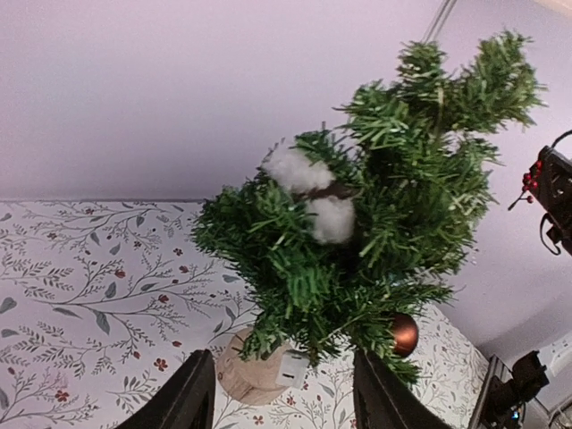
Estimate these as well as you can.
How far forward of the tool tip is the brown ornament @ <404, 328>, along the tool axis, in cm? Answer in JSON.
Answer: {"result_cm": 10.5}
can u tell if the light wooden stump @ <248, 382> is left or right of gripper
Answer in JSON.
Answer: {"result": "left"}
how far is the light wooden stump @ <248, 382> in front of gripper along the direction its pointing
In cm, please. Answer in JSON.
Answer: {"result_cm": 12.8}
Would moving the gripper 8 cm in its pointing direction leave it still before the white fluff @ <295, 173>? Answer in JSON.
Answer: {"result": true}
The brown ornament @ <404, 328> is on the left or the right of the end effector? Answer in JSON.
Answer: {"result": "right"}
